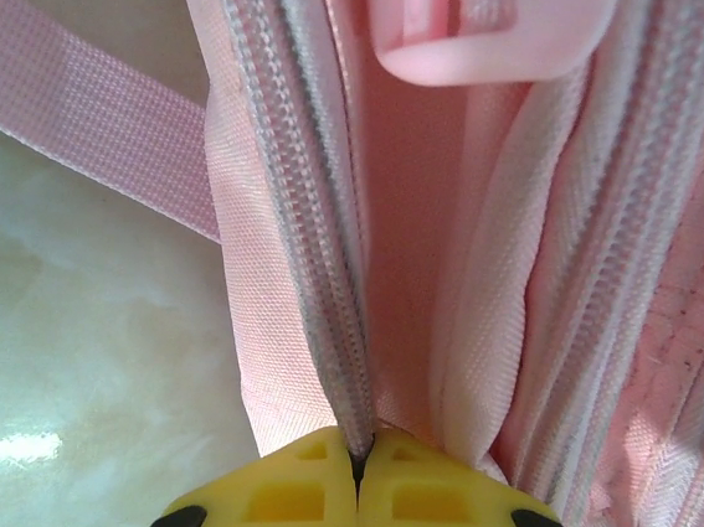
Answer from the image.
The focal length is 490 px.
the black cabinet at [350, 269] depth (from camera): Not in the image.
the spot at pixel [565, 419] depth (from camera): 79 millimeters.
camera-to-closed zip at [327, 325] distance: 75 millimeters.
d(the spot at pixel [541, 208], the pink buckle at [487, 32]): 25 millimeters.
